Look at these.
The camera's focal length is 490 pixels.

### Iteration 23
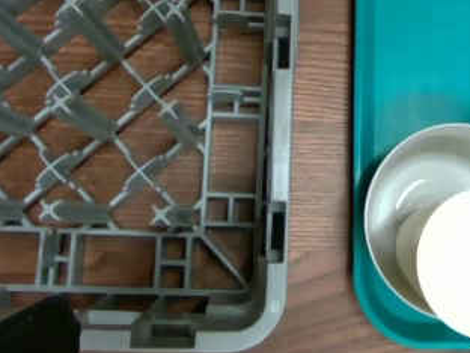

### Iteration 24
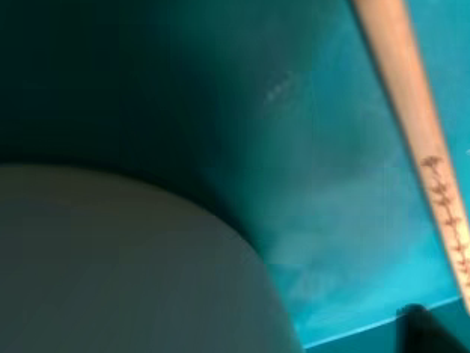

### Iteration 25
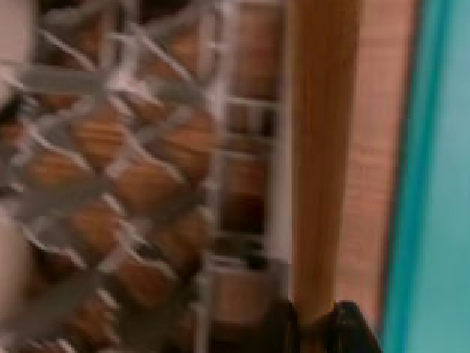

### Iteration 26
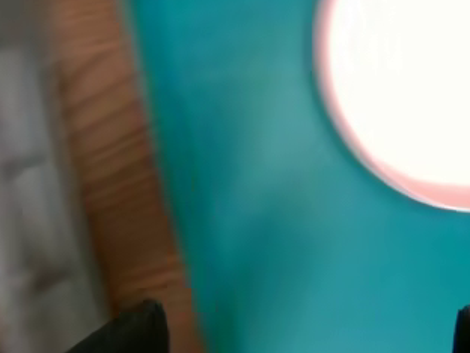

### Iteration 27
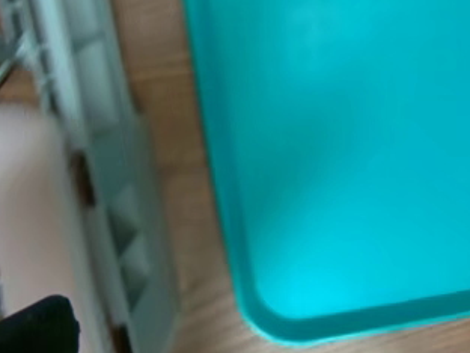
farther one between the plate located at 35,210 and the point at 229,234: the point at 229,234
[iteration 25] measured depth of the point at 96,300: 29 cm
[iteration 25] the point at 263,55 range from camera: 26 cm
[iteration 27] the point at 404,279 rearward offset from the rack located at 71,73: 13 cm
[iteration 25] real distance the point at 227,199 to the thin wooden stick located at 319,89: 22 cm
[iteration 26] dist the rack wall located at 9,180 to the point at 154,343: 21 cm
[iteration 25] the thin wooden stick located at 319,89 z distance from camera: 6 cm
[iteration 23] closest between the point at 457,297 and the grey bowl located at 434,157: the point at 457,297
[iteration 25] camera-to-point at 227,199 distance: 27 cm
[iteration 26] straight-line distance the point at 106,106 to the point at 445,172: 20 cm
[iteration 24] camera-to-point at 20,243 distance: 7 cm
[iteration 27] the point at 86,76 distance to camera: 27 cm
